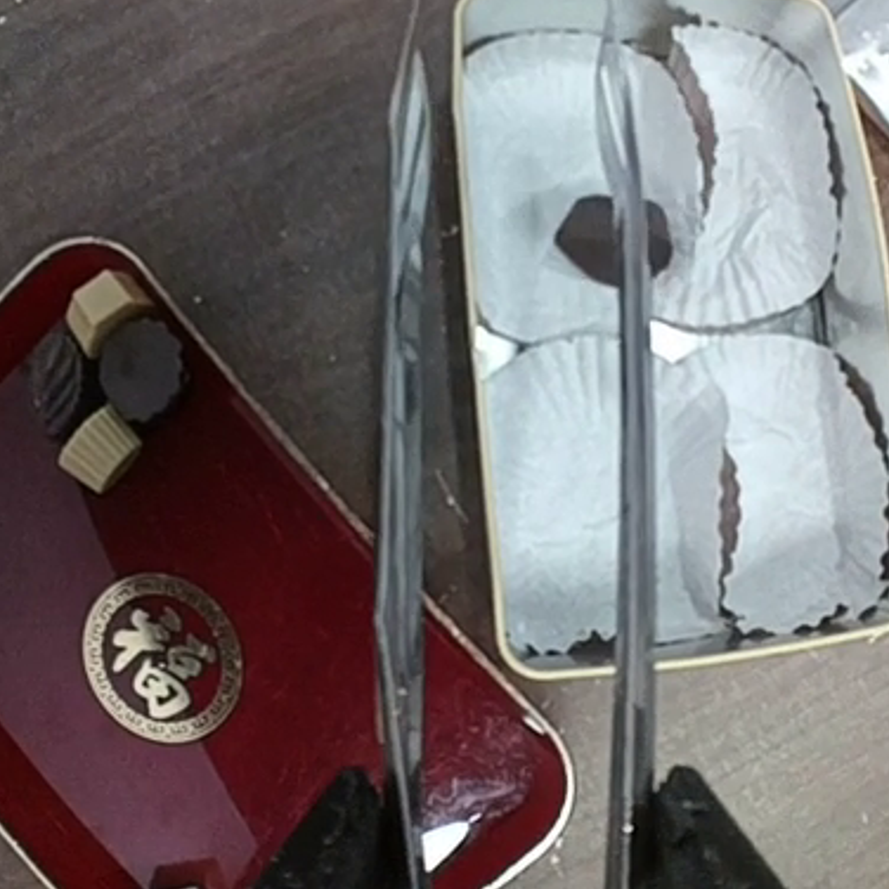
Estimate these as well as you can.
Suppose you trimmed away the left half of the picture. Would most of the gold emblem remain?
No.
Would a rule saying the gripper must be to the right of the gold emblem, in the camera's view, be satisfied?
Yes.
